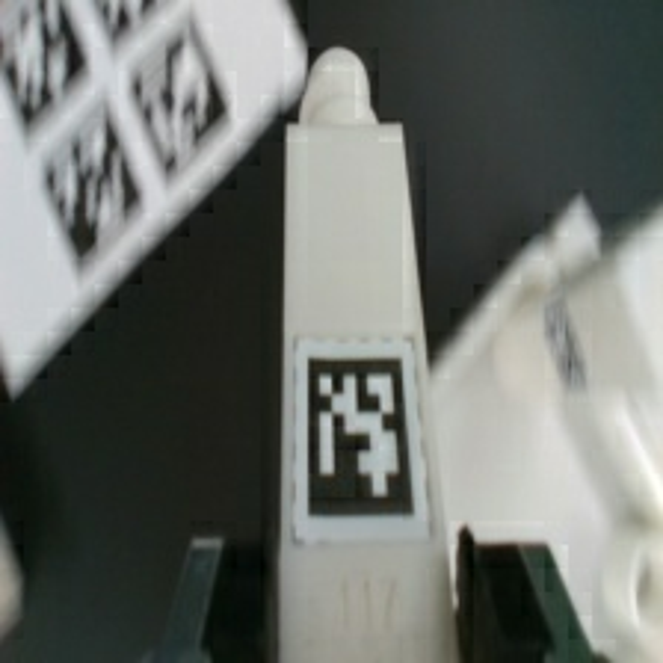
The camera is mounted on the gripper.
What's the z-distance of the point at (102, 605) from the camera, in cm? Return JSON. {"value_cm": 27.0}
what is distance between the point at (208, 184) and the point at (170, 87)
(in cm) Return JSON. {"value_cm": 4.3}
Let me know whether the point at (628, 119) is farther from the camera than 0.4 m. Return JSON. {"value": false}
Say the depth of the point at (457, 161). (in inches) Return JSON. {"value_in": 11.6}
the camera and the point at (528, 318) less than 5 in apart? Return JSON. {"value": false}
